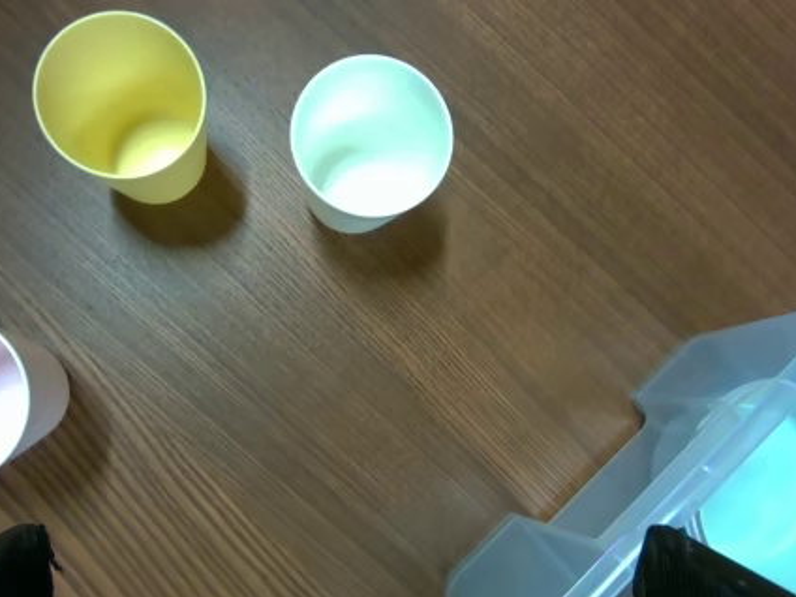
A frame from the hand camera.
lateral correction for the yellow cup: Left: 0.121 m.
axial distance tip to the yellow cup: 0.275 m.
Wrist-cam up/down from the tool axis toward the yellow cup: Up.
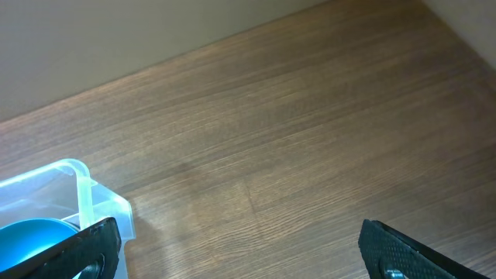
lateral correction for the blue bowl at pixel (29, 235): Left: 0.288 m.
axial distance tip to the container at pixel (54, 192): 0.186 m.
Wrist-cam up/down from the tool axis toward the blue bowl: Down.
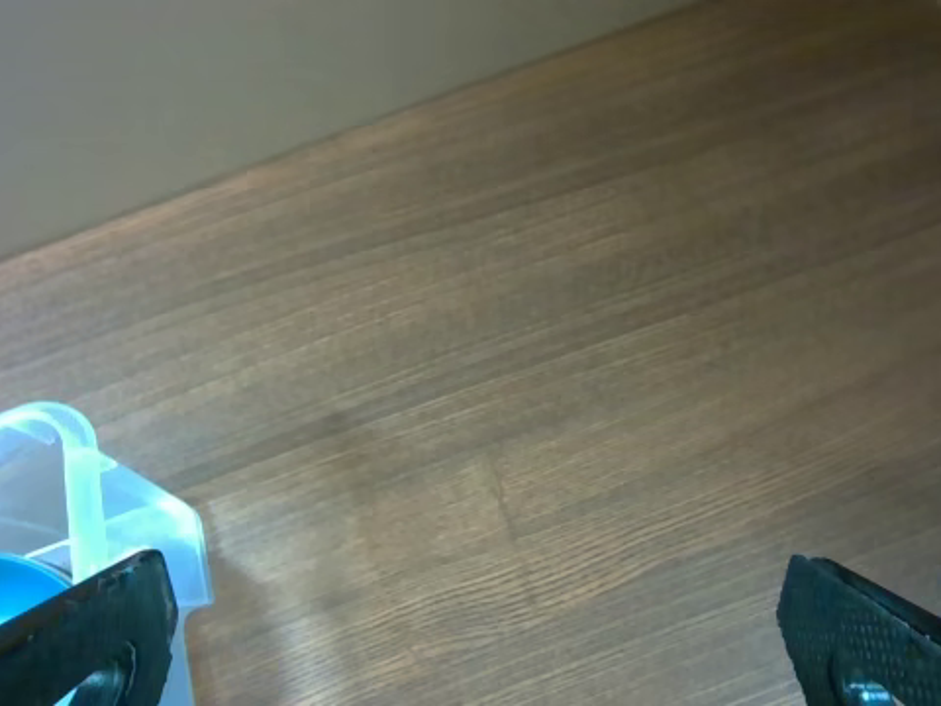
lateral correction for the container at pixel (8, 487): Left: 0.244 m.
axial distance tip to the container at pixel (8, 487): 0.186 m.
